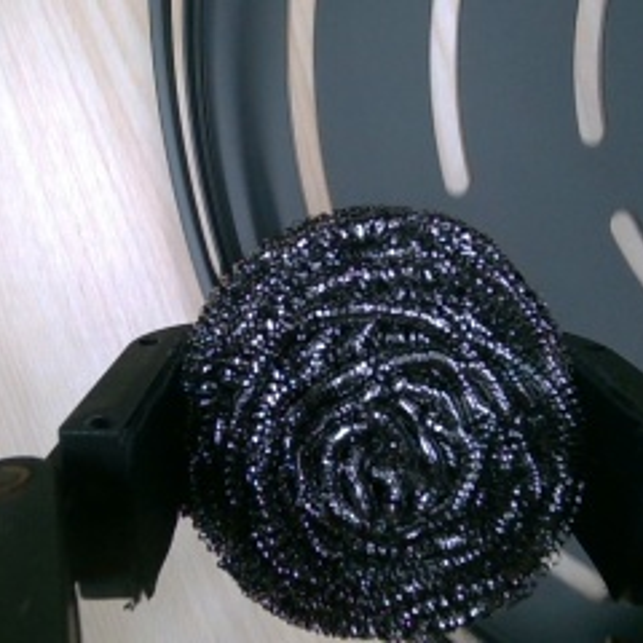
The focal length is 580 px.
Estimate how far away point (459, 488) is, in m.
0.073
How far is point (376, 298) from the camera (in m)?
0.073
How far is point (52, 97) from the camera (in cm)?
16.9
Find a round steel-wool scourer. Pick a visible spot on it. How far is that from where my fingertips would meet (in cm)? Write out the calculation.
Where the fingertips would meet: pixel (350, 355), depth ≈ 11.2 cm
Round steel-wool scourer: pixel (387, 488), depth ≈ 7.3 cm
Forward = object depth − fingertip depth = 7.3 − 11.2 = -3.9 cm
Right of the fingertips ≈ 0.1 cm
Down from the fingertips ≈ 1.4 cm
Total distance = √(forward² + right² + down²) = √((-3.9)² + 0.1² + 1.4²) = 4.1 cm
